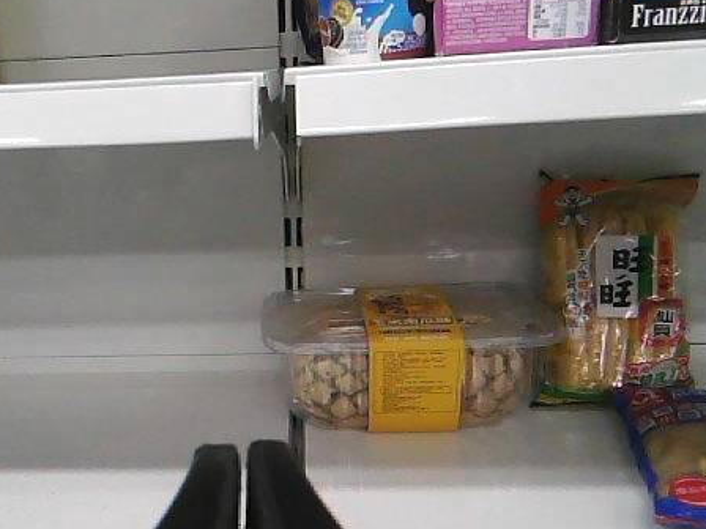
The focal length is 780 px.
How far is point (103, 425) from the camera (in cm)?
70.4
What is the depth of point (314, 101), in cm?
35.5
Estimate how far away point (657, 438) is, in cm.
55.6
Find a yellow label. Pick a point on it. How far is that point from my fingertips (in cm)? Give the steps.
Where the fingertips would meet: pixel (239, 497), depth: about 12.0 cm
Yellow label: pixel (415, 331), depth: about 61.3 cm
Forward = object depth - fingertip depth = 61.3 - 12.0 = 49.3 cm
Right of the fingertips: about 13.8 cm
Down from the fingertips: about -0.8 cm
Total distance = sqrt(forward^2 + right^2 + down^2) = sqrt(49.3^2 + 13.8^2 + (-0.8)^2) = 51.2 cm
